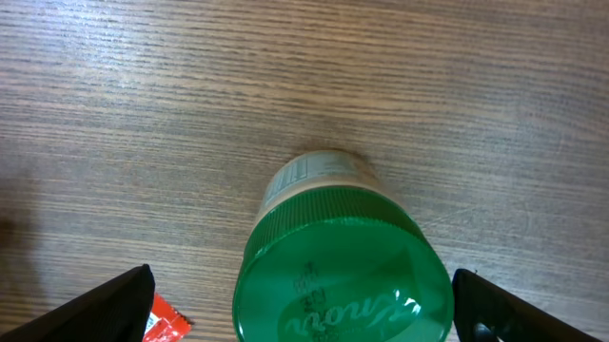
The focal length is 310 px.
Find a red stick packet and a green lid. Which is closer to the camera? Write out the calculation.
Red stick packet: pixel (167, 326), depth ≈ 19.4 cm
Green lid: pixel (343, 281), depth ≈ 8.3 cm
Compare the depths: 8.3 < 19.4
Closer to the camera: green lid
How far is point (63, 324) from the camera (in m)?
0.061
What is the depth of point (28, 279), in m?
0.188
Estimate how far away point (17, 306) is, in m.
0.193
